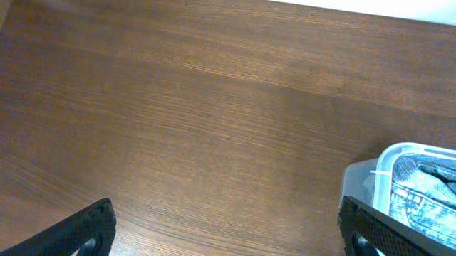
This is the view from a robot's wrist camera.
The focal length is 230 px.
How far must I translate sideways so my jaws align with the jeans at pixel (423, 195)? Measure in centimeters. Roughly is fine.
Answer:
19 cm to the right.
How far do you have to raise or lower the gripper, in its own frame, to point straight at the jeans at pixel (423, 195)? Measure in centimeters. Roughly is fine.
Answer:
8 cm down.
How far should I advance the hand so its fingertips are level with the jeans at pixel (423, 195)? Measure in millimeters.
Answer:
About 99 mm.
